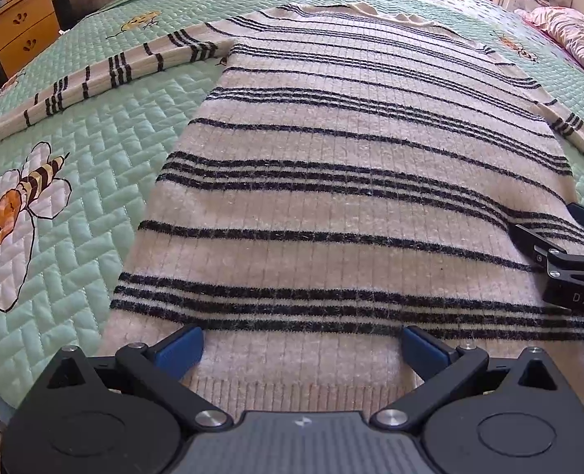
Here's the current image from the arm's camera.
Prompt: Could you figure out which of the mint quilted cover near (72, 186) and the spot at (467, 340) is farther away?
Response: the mint quilted cover near (72, 186)

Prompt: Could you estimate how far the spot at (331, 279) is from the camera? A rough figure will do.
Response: 6 inches

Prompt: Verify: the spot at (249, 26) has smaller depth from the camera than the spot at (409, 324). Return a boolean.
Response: false

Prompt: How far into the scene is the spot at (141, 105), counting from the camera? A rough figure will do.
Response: 10 inches

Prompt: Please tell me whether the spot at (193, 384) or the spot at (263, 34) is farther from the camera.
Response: the spot at (263, 34)

